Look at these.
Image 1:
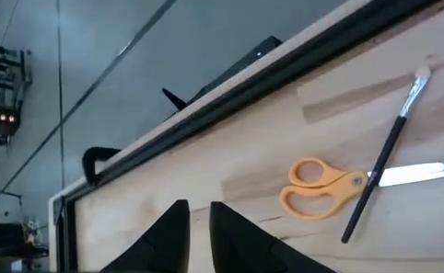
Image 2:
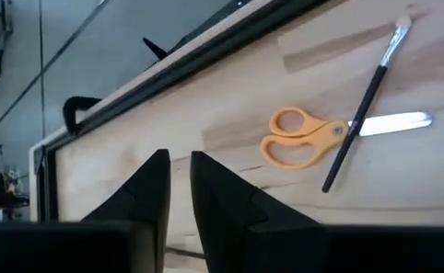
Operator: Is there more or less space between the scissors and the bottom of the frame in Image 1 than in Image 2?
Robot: less
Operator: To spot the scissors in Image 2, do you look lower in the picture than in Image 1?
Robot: no
